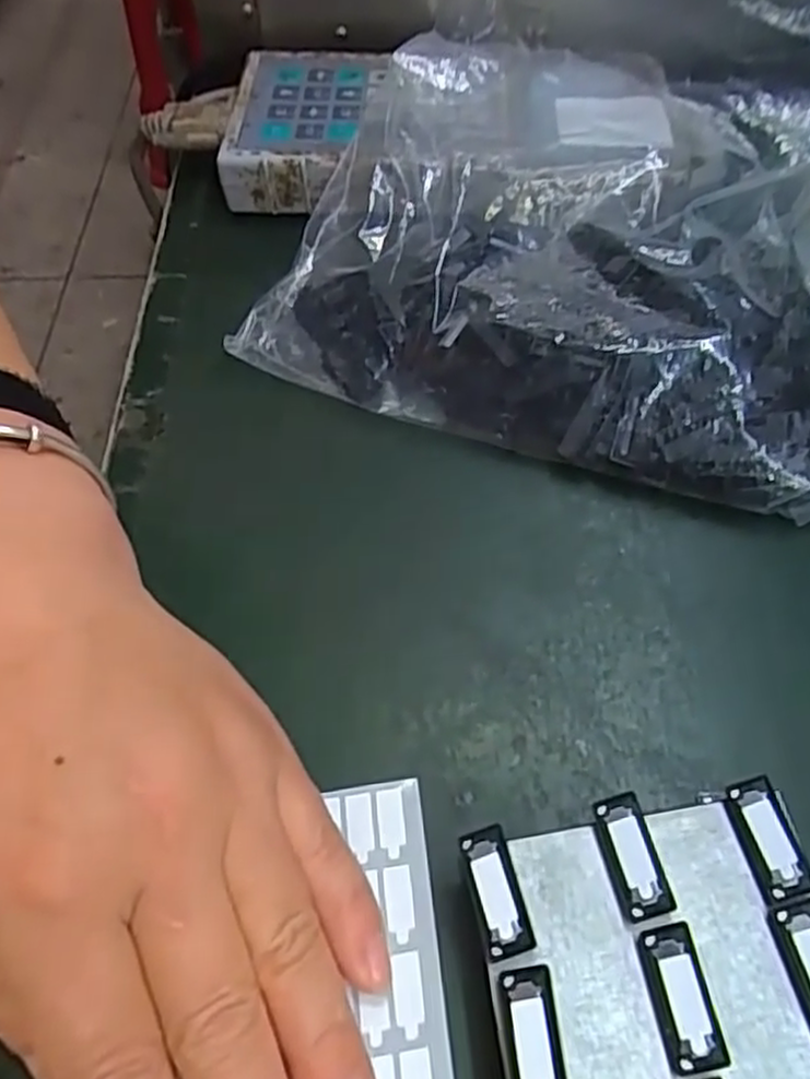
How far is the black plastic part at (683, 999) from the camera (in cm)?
17.3
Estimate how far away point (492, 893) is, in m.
0.180
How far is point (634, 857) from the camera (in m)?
0.186
